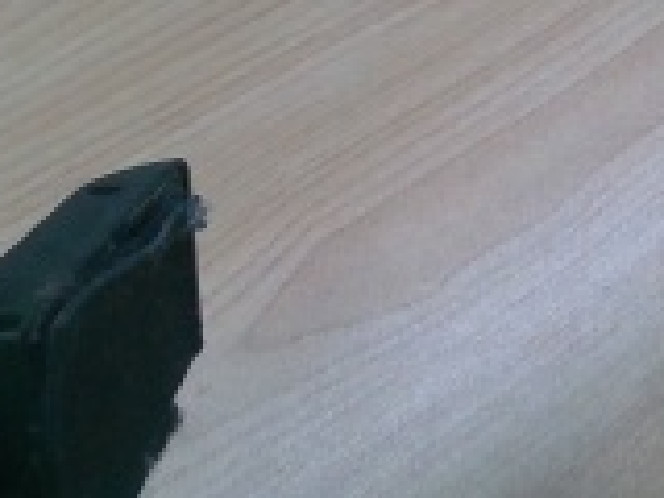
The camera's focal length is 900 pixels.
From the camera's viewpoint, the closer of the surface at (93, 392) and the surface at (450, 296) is the surface at (93, 392).
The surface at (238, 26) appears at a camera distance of 21 cm.
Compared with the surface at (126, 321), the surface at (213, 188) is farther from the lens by 10 cm.
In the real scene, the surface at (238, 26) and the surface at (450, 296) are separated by 9 cm, point to point.
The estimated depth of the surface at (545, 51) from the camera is 19 cm.
